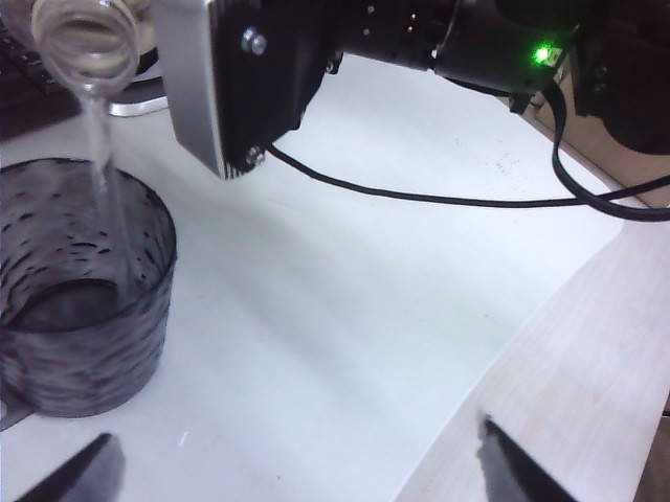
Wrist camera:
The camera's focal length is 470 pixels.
- nearest pick (point (505, 55), point (338, 160)): Point (505, 55).
- nearer to lens (point (638, 327) / point (517, 256)): Point (517, 256).
- point (220, 237) z-depth: 31.0cm.
- point (493, 223) ↔ point (220, 237) distance: 23.1cm.
- measured depth of point (273, 183): 35.2cm.
- camera depth of point (493, 223): 40.7cm.
- point (338, 160)–point (273, 183) distance: 6.5cm.
